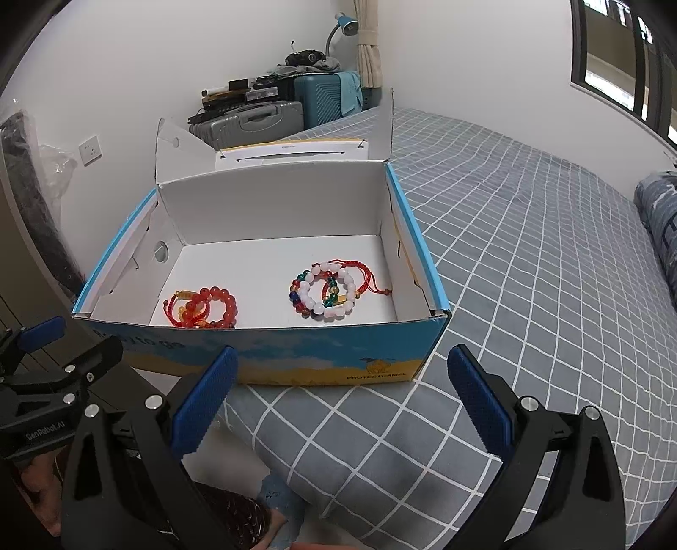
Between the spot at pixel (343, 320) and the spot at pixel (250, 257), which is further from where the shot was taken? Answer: The spot at pixel (250, 257)
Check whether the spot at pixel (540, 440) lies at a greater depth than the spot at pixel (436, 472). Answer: Nope
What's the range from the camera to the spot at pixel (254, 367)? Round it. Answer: 19 centimetres
